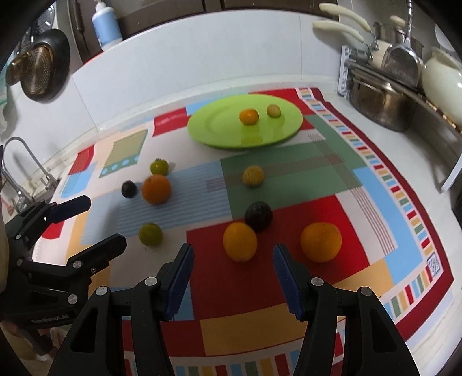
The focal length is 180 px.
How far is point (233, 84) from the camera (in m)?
0.372
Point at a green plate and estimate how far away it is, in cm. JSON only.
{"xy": [219, 127], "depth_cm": 31.8}
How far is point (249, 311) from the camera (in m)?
0.137
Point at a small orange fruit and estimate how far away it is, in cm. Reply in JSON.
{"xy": [249, 116], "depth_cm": 29.1}
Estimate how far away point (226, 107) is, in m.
0.361
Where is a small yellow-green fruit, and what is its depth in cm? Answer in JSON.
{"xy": [273, 110], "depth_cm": 30.5}
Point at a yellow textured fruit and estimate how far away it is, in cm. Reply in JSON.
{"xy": [253, 176], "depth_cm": 21.0}
